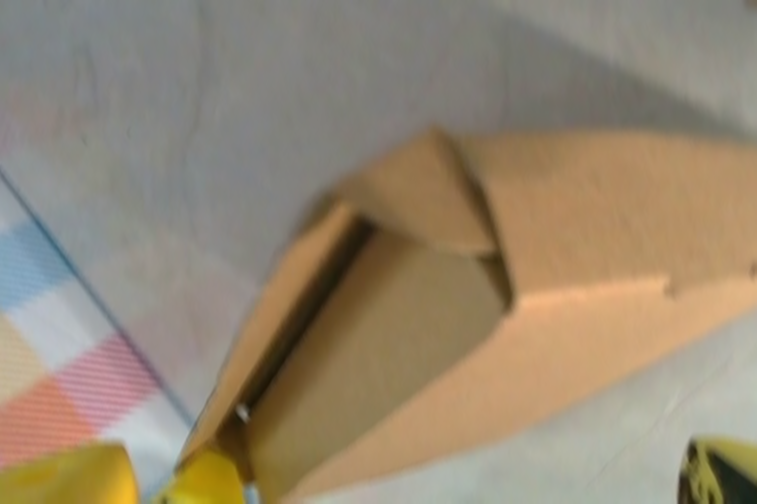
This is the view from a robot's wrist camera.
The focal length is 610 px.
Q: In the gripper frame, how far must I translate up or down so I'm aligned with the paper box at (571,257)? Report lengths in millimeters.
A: 13mm up
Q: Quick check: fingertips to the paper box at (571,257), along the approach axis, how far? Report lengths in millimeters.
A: Approx. 46mm
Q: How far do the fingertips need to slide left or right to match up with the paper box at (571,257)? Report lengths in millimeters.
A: 36mm to the right
